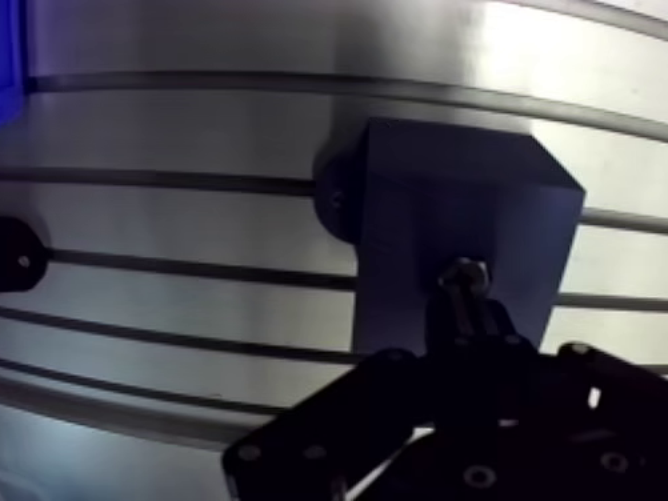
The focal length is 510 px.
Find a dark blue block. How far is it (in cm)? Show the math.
Pixel: (472, 197)
Edge pixels: (357, 235), (572, 237)
Span in pixels = √((572 - 357)² + (237 - 235)²) = 215 px
True span ≈ 7.4 cm
Depth = focal length · true span / span in pixels = 510 · 7.4 / 215 = 17.6 cm
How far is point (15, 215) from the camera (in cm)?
24.5
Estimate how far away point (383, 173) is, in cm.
16.1
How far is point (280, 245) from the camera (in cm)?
25.2
